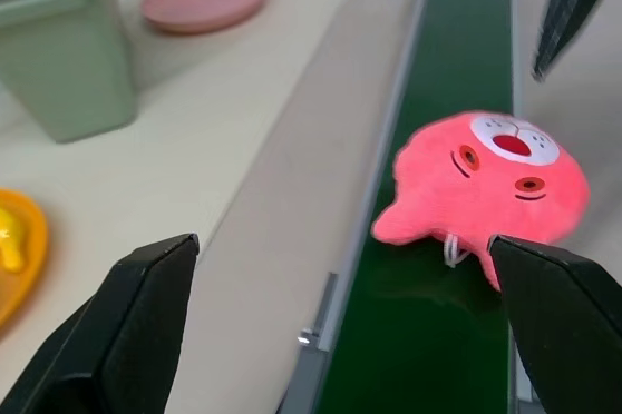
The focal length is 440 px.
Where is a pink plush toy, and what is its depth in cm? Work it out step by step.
Position in the image: (479, 176)
Edge pixels: (396, 158), (572, 230)
Apparent size = √((572 − 396)² + (230 − 158)²) = 190 px
Actual size ≈ 9.8 cm
Distance from the camera = focal length × actual size / apparent size = 440 × 9.8 / 190 = 22.7 cm
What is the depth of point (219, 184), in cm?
40.4
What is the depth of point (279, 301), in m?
0.311
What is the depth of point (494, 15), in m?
0.426
